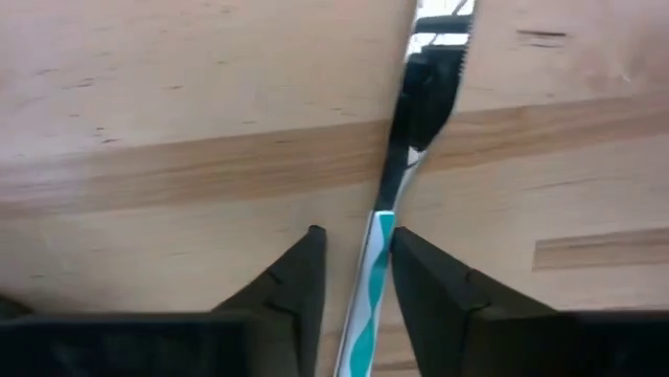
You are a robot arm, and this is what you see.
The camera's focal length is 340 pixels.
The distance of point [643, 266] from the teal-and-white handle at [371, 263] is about 0.09 m.
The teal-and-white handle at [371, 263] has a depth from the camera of 0.10 m.
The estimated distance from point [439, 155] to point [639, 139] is 0.06 m.
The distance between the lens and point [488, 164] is 0.09 m.
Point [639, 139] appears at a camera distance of 0.10 m.
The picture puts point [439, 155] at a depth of 0.09 m.
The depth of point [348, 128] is 0.09 m.
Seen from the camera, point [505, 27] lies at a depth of 0.08 m.
